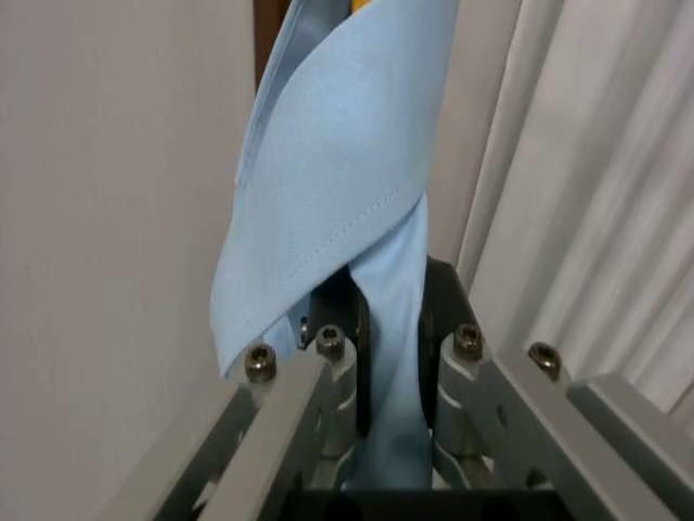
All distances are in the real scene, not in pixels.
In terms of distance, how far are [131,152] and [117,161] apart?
0.042 ft

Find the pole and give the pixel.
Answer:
(271, 33)

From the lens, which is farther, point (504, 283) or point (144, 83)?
point (504, 283)

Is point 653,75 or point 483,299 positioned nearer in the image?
point 653,75

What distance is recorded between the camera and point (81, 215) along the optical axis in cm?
30.6

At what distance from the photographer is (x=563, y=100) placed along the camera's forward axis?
1.444ft

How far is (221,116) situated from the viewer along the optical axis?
339 millimetres

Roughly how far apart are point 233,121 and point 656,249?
475mm

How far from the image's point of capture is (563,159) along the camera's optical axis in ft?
1.484

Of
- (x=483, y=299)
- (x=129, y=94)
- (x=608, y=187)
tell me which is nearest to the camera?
(x=129, y=94)

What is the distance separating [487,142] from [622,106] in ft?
0.575

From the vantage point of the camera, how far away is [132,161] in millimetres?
312

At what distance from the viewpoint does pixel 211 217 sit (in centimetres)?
36.9

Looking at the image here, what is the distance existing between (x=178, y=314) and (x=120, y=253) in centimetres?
8.0

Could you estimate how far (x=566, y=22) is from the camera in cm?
42.1

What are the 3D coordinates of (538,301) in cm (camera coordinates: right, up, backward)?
(28.7, -4.5, -51.7)

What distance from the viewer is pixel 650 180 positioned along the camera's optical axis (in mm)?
386

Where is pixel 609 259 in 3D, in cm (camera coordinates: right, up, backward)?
(32.9, 0.0, -43.1)
